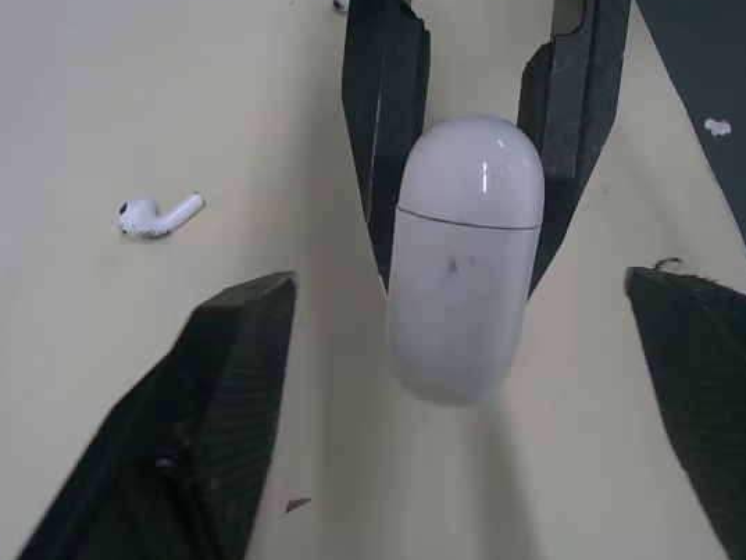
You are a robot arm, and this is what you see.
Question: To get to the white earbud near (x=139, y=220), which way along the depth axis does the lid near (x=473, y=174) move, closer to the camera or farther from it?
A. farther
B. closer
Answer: A

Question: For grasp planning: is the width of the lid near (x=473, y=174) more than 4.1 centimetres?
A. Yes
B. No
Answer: B

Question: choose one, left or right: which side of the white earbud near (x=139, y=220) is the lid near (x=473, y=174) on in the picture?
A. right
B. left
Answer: A

